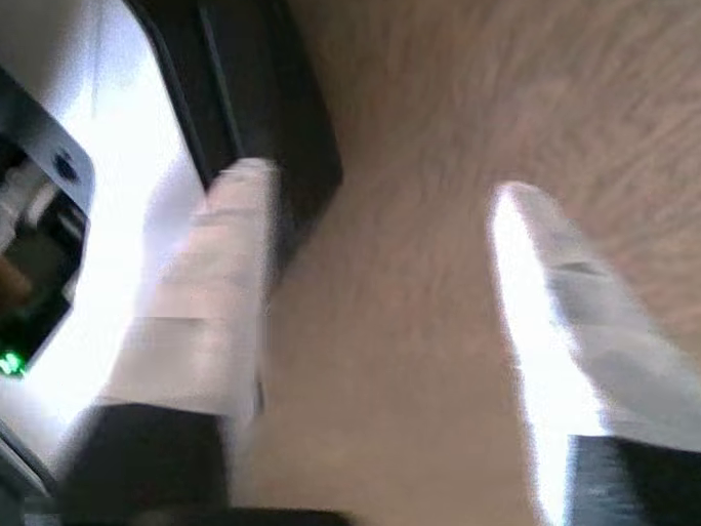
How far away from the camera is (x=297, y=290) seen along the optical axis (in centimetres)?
72.0

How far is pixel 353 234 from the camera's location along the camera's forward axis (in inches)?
25.04

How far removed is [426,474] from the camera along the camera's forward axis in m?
0.833

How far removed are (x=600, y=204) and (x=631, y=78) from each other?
0.103 meters

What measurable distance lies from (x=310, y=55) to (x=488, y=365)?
34.6 cm

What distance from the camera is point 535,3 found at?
440 mm

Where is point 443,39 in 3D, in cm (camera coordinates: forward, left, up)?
(48.1, -6.7, 16.5)

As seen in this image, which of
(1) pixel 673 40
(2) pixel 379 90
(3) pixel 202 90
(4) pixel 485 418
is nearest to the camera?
(3) pixel 202 90

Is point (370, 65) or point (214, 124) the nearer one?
point (214, 124)

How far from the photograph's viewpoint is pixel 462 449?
76.9cm

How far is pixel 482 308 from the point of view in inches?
24.61

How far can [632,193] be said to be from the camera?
49.4cm

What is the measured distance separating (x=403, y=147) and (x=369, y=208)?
78mm

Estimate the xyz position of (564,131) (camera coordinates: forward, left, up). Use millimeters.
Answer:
(486, -156, 97)

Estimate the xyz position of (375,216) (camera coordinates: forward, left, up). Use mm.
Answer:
(609, -22, 43)

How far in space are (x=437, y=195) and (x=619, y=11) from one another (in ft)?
0.669

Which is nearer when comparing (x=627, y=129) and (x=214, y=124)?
(x=214, y=124)

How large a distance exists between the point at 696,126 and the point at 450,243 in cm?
22.0

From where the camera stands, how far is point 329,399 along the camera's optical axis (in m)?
0.822

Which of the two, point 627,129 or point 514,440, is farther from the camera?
point 514,440

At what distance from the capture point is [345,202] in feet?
2.015

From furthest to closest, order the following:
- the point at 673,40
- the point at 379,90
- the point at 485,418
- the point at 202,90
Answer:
the point at 485,418, the point at 379,90, the point at 673,40, the point at 202,90

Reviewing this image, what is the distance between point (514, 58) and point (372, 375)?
0.407 meters
